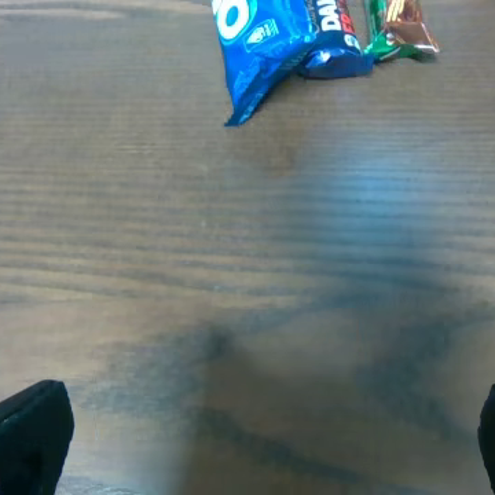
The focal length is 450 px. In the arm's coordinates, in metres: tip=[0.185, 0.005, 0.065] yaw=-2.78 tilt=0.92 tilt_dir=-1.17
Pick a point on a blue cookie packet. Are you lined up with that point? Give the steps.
Blue cookie packet: pixel (266, 32)
Where the gripper would land if lowered straight down: (278, 434)
Gap right in the picture ~ -0.005 m
Gap up in the picture ~ 0.161 m
Picture right, in the arm's axes = (cos(yaw), sin(yaw)) = (cos(-2.78), sin(-2.78)) = (-0.935, -0.354)
Picture up, in the arm's axes = (-sin(yaw), cos(yaw)) = (0.354, -0.935)
Move = gap right * picture right + gap up * picture up = -0.005 * (-0.935, -0.354) + 0.161 * (0.354, -0.935) = (0.062, -0.149) m
Goal = tip + move = (0.185, 0.005) + (0.062, -0.149) = (0.247, -0.144) m
Distance to move = sqrt(0.062**2 + (-0.149)**2) = 0.161 m
Lined up (within 0.02 m)? 0.161 >= 0.02, so no
